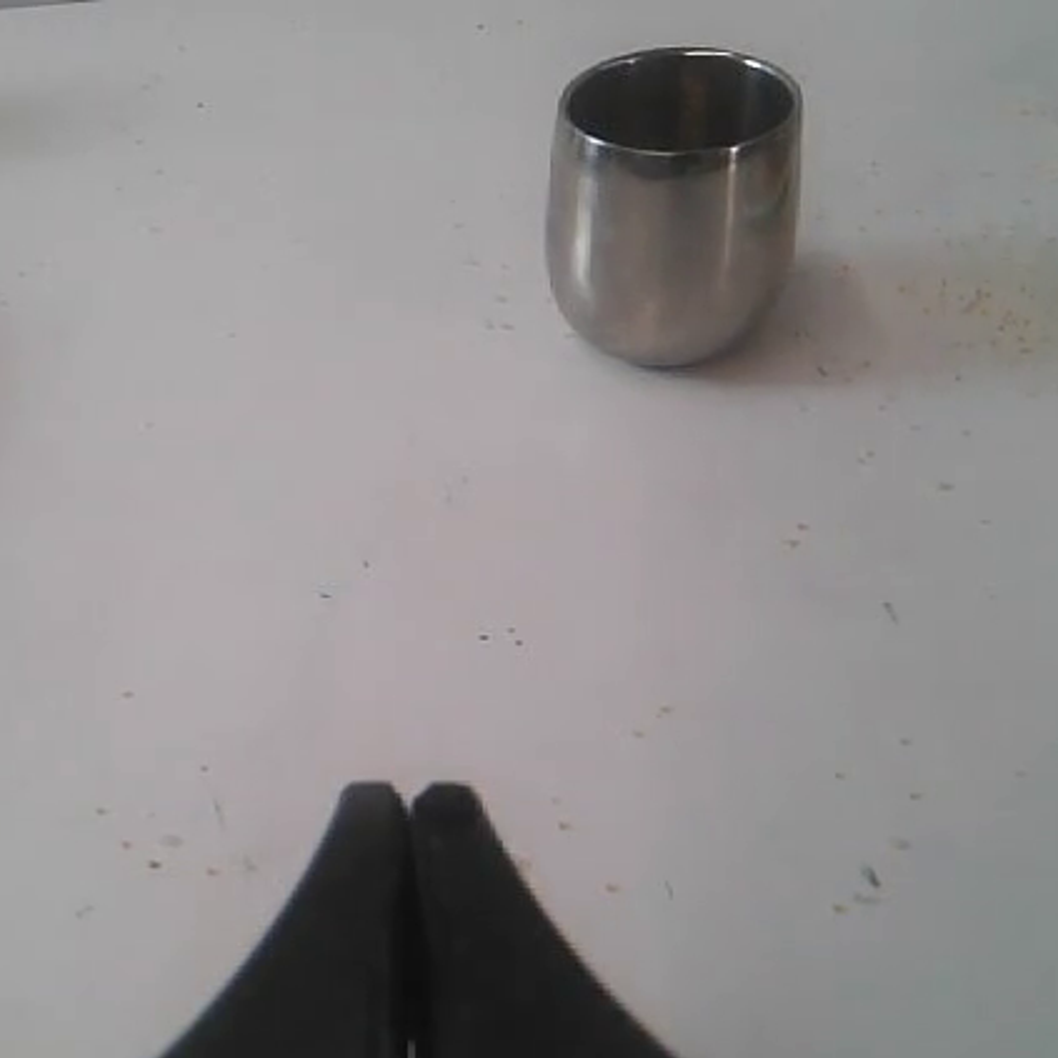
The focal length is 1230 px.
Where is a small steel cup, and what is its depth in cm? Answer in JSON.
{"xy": [671, 251], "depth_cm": 34.0}
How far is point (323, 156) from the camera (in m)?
0.507
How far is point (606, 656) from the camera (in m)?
0.295
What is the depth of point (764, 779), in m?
0.265
